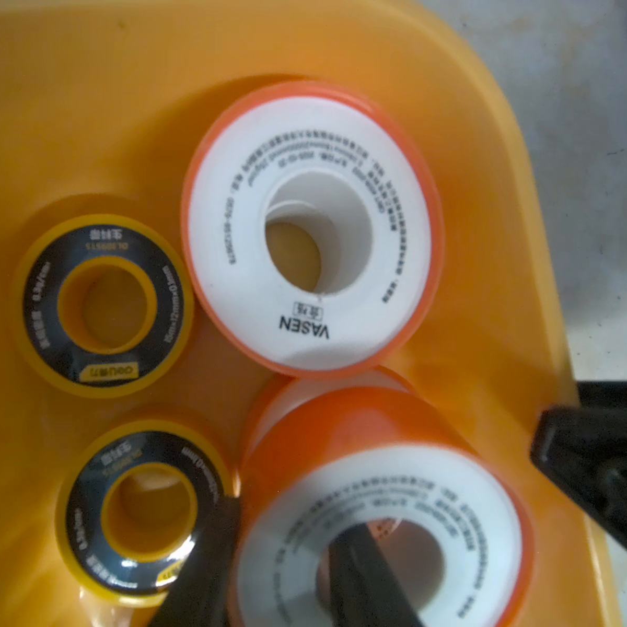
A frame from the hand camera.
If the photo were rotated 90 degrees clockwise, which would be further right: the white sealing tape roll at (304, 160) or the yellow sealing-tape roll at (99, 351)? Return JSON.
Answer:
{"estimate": "the white sealing tape roll"}
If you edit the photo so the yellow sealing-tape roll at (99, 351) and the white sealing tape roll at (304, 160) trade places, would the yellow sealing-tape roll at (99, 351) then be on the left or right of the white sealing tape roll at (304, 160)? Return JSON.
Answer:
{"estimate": "right"}
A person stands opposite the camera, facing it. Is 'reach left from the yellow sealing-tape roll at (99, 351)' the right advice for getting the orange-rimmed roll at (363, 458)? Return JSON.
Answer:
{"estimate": "yes"}
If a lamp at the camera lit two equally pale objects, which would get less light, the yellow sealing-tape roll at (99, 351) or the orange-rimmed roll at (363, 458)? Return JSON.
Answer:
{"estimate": "the yellow sealing-tape roll"}
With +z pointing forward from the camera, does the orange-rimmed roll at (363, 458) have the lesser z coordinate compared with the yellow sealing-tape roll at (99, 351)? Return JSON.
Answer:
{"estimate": "yes"}
